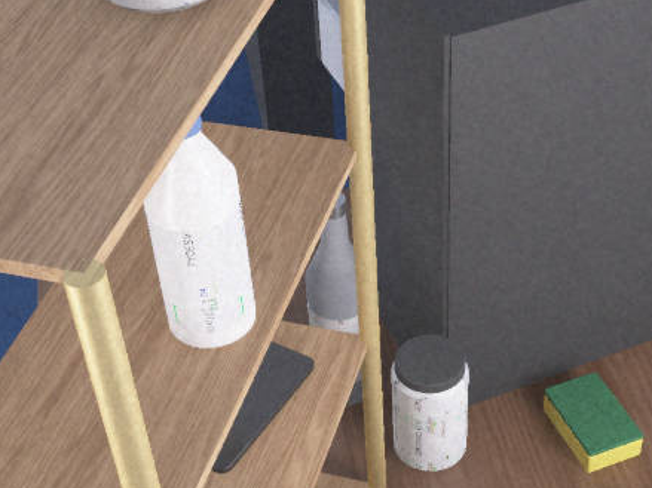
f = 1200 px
- between point (80, 257) and point (525, 229) which is further from camera
Tell me briefly.
- Point (525, 229), it's more distant.
- From the camera, how far is the sponge near (593, 421)? No need to be exact. Tell me briefly.
- Close to 1.4 m.
- Distance of point (425, 438) from camera < 0.9 m?
- No
- Depth of point (389, 30) from the viewer? No need to be exact. Tell me briefly.
- I'd estimate 1.2 m.
- Point (413, 481) is how far from the camera? No need to be exact. Tell me briefly.
- That's 1.4 m.
- What is the distance between the camera and point (382, 322)? No need to be exact. Tell me briefly.
- Depth: 1.6 m.
- Looking at this photo, what's the depth of point (587, 470)? No need to be exact. Tell me briefly.
- About 1.4 m from the camera.
- How much is the distance from point (425, 438) to the sponge near (593, 421)? No need to be exact. Tell me briefly.
- Somewhere around 0.2 m.
